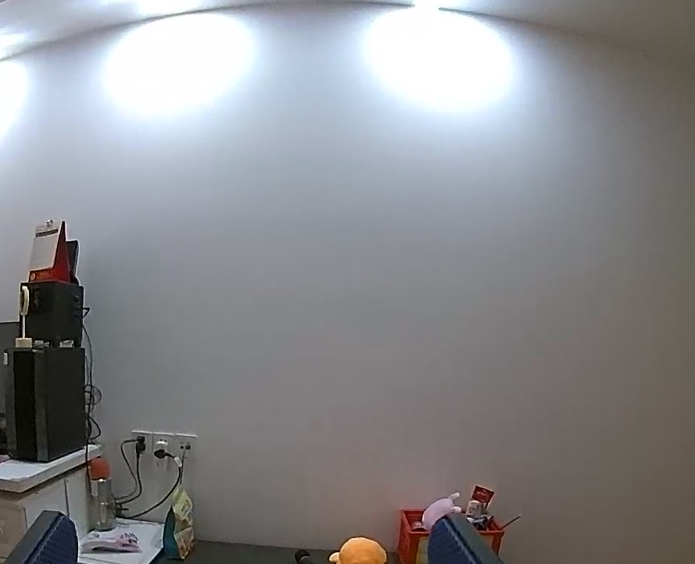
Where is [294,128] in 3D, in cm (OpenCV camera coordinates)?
(-17.3, -57.4, 172.6)

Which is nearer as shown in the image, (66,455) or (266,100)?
(66,455)

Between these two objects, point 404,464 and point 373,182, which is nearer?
point 404,464

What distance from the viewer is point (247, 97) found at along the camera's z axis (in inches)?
68.49

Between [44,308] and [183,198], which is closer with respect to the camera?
[44,308]

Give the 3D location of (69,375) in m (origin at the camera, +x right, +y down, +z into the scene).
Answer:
(-0.907, 0.280, 1.372)

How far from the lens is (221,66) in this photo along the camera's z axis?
1761 millimetres

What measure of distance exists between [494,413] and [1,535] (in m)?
1.638

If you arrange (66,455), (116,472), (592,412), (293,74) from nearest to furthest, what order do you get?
1. (66,455)
2. (116,472)
3. (592,412)
4. (293,74)

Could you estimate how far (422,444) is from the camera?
1.574 meters

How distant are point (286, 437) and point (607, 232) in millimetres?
1476

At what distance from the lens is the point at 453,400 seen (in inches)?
63.13

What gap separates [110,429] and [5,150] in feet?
4.354

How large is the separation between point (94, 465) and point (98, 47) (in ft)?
5.803

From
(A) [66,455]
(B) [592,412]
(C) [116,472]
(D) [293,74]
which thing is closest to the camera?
(A) [66,455]

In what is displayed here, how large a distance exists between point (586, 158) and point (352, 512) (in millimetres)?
1657

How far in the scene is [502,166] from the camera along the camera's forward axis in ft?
5.734

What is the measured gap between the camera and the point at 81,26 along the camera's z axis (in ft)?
5.674

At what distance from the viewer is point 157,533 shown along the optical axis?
4.508 ft

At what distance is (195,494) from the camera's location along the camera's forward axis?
149.8cm

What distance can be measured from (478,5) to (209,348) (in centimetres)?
182.9

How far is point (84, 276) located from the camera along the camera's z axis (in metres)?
1.603

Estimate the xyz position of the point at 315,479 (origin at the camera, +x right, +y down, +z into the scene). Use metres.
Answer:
(-0.097, 0.662, 1.533)
